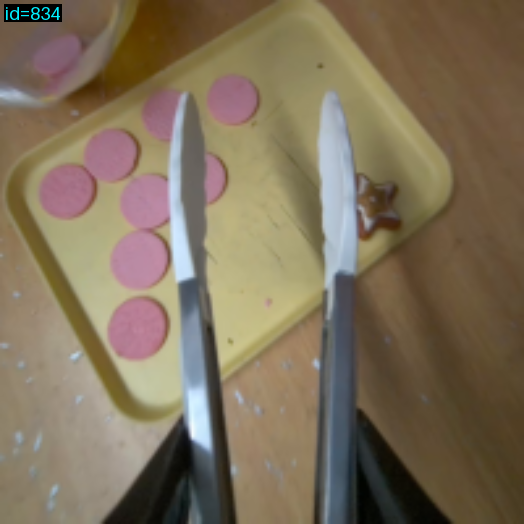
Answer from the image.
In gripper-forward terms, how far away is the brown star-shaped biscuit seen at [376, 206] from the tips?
Approximately 16 centimeters.
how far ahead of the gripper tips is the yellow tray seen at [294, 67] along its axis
Approximately 24 centimeters.
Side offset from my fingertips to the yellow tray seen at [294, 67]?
2 centimeters right.
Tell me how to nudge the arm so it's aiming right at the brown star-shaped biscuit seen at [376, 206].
8 centimeters right / 2 centimeters up.
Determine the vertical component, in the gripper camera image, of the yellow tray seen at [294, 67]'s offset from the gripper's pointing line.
11 centimeters up.
